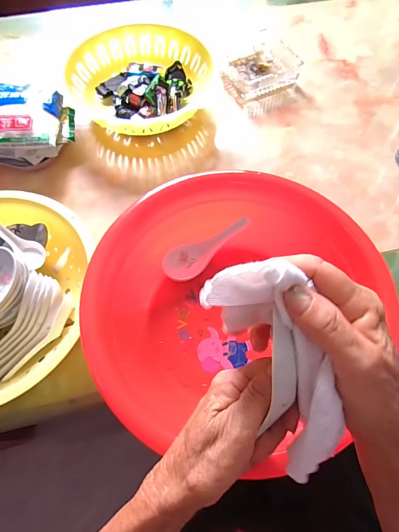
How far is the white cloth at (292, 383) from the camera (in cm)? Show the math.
Endpoints: (226, 268), (315, 472)
Actual size ≈ 13.2 cm
Size in the image = sqrt((315 - 226)^2 + (472 - 268)^2) = 223 px
Focal length ≈ 330 px
Depth = focal length * actual size / size in the image = 330 * 13.2 / 223 = 19.5 cm
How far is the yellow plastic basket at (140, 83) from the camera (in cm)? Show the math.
Endpoints: (64, 74), (212, 74)
Actual size ≈ 24.8 cm
Size in the image = 212 - 64 = 148 px
Depth = focal length * actual size / size in the image = 330 * 24.8 / 148 = 55.3 cm
